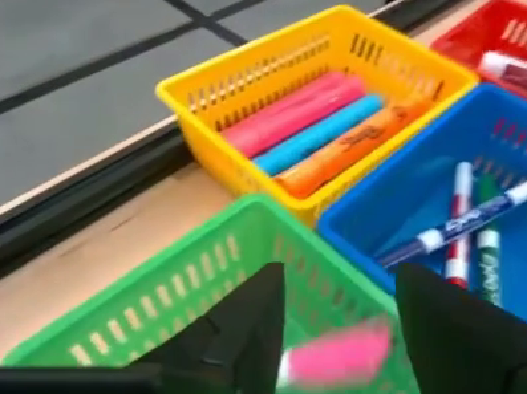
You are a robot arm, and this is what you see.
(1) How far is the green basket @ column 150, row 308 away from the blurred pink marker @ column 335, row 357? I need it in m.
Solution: Approximately 0.074 metres
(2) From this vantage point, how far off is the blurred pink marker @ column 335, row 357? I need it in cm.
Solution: Approximately 16.0 centimetres
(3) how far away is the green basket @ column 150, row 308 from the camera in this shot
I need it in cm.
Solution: Approximately 16.9 centimetres
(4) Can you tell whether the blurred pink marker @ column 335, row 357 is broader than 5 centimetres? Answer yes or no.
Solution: No
